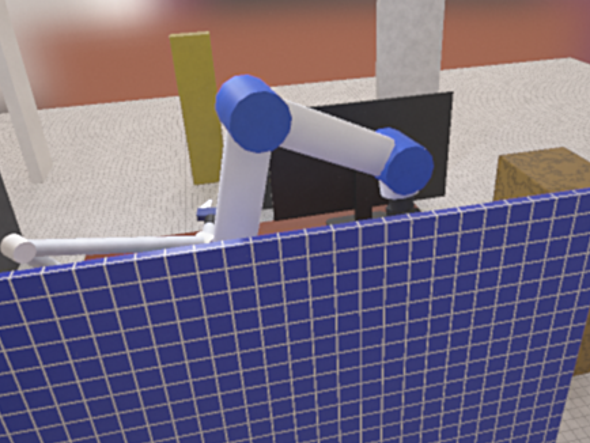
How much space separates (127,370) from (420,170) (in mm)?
672

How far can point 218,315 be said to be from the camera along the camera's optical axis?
0.91m

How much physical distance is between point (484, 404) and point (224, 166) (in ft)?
2.44

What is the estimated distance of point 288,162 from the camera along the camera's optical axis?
162.9 cm

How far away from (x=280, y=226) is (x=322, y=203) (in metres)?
0.20

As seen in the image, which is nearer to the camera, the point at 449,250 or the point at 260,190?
the point at 449,250

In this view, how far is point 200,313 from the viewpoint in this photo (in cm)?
89.6

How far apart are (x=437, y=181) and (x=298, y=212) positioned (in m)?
0.47

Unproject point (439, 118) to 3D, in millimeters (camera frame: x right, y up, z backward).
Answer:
(454, 322, -1655)

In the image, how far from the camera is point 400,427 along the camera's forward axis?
113.0cm

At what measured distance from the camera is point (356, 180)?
1.67 m

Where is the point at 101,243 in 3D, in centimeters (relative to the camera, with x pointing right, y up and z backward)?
(-49.9, -5.7, -140.6)

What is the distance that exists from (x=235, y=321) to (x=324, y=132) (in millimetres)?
374

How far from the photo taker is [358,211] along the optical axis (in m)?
1.73

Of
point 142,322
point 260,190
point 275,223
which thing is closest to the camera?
point 142,322

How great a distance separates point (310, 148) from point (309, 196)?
2.310 feet

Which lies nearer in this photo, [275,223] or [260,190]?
[260,190]

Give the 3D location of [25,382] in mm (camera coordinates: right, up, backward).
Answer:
(-438, -261, -900)

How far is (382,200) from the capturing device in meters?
1.76

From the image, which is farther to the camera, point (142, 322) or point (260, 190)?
point (260, 190)

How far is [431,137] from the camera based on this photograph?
1682 millimetres

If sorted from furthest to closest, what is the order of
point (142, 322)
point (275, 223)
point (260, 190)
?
point (275, 223) → point (260, 190) → point (142, 322)

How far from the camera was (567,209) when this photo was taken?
0.93 meters
